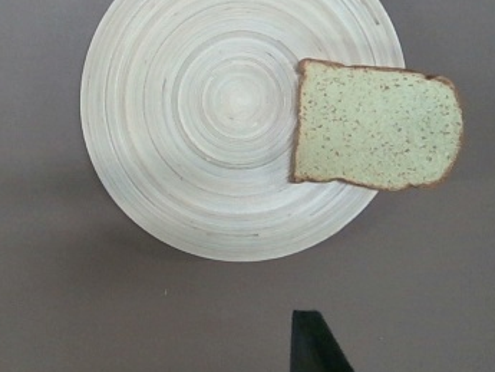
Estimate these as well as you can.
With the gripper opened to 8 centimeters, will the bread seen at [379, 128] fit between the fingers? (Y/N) N.
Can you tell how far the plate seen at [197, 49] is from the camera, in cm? 52.4 centimeters.
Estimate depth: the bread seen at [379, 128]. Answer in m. 0.494 meters.
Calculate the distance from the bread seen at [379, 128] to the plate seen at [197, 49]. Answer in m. 0.179 meters.
